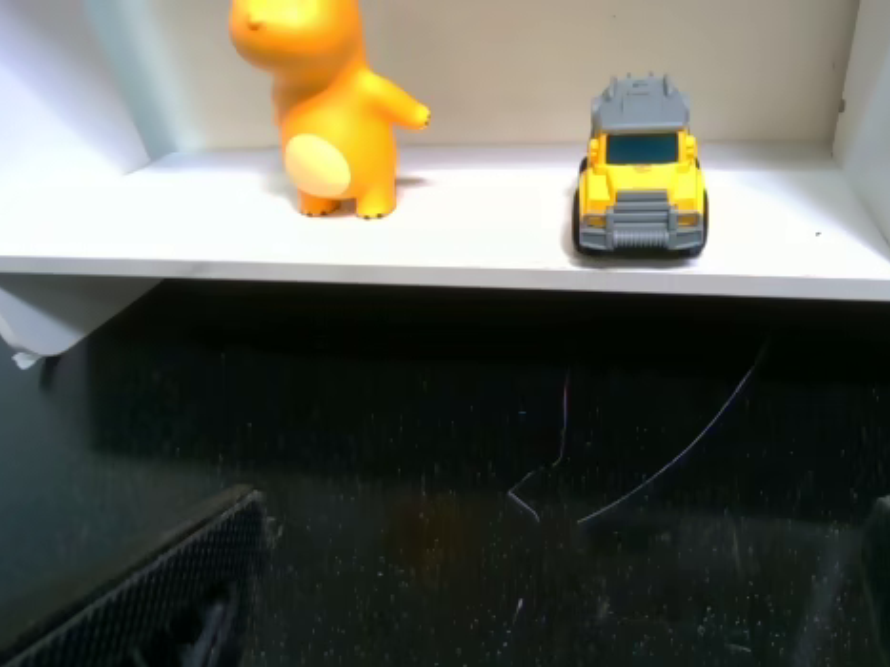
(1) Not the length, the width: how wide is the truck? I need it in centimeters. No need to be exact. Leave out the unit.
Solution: 5
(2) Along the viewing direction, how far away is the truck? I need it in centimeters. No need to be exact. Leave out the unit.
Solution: 27
